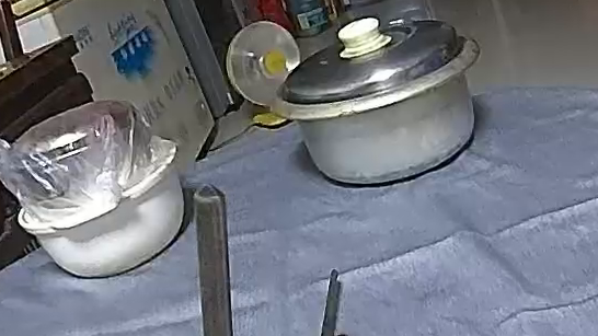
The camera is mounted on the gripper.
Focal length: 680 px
Prompt: The white bowl at x=140, y=224 gets reached by a sideways scan starting at the image centre if the scan goes which way, right or left? Return JSON.
Response: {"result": "left"}

Prompt: Is the white bowl at x=140, y=224 more or less of a hazard to an arm working on the left side of the view than to one on the right? Return JSON.
Response: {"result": "more"}

